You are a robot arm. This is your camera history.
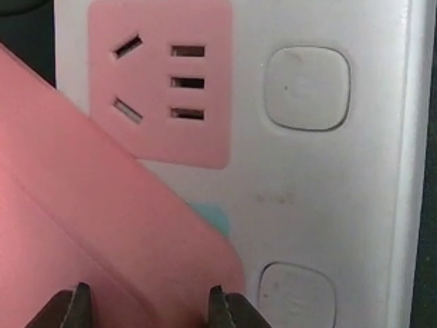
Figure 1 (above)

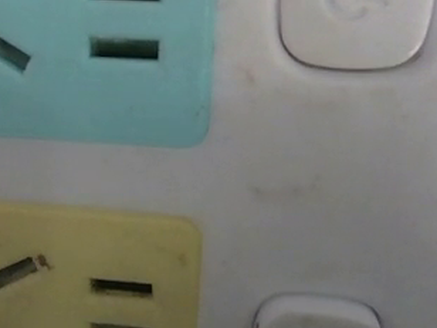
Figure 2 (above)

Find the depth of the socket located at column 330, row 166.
around 6.7 cm
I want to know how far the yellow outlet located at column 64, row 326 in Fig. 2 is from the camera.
around 7.3 cm
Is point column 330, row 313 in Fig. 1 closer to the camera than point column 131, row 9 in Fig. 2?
no
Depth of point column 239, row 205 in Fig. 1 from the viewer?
around 10.5 cm
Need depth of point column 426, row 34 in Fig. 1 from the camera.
around 9.5 cm
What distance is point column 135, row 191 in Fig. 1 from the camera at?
around 10.4 cm
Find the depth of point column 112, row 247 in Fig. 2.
around 7.0 cm
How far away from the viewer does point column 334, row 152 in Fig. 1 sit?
around 9.7 cm
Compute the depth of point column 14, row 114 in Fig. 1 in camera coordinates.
around 10.2 cm
